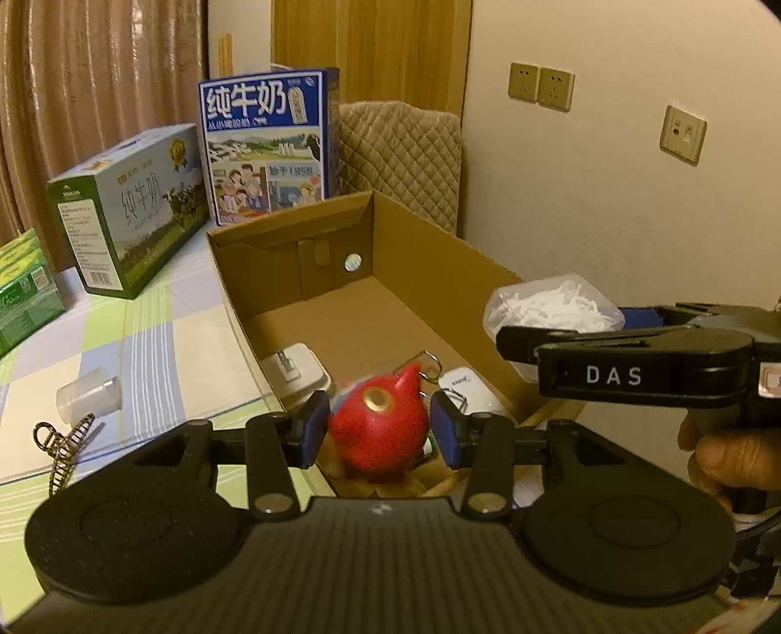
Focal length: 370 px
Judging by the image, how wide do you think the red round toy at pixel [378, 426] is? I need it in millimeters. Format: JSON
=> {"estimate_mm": 37}
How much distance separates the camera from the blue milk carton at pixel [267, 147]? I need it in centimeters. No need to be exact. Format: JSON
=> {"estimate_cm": 52}
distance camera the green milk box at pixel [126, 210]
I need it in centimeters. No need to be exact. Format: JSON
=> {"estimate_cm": 40}
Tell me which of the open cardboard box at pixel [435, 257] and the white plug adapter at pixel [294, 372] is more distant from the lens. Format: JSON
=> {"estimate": "open cardboard box"}
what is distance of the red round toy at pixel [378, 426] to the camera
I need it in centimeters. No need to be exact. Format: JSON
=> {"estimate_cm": 12}
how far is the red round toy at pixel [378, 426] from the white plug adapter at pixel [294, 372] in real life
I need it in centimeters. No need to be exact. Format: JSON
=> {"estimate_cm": 21}
